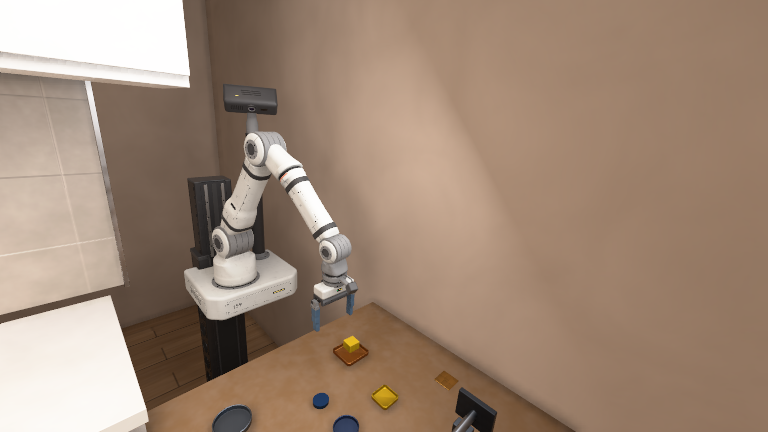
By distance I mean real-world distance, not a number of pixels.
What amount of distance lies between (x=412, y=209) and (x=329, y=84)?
657 millimetres

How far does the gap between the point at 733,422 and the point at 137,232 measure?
284.2cm

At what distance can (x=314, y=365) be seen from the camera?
3.242 feet

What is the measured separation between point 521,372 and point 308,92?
53.77 inches

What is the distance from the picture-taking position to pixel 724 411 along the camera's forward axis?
622 mm

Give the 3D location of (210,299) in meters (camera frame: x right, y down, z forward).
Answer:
(-0.585, 0.282, 1.058)

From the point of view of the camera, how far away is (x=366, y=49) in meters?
1.137

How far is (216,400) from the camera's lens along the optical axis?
0.846 m

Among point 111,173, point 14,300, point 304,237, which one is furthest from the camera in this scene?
point 111,173

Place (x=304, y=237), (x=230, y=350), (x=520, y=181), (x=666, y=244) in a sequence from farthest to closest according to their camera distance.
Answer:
(x=304, y=237) → (x=230, y=350) → (x=520, y=181) → (x=666, y=244)

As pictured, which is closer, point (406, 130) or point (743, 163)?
point (743, 163)

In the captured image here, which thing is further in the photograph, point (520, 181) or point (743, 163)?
point (520, 181)

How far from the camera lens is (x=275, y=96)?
3.795 feet

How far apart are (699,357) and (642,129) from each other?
0.476 m

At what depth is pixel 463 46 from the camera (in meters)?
0.877

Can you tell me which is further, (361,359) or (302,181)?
(361,359)

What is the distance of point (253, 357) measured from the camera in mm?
2058

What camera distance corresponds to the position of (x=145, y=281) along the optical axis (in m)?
2.259

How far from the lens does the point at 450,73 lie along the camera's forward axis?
3.014 ft

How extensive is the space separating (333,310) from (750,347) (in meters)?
1.395

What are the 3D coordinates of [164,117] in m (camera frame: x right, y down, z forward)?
(-1.463, -0.656, 2.090)

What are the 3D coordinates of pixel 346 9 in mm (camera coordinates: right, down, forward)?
(-140, -773, 1174)

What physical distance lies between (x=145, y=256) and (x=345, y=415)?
213.0 centimetres
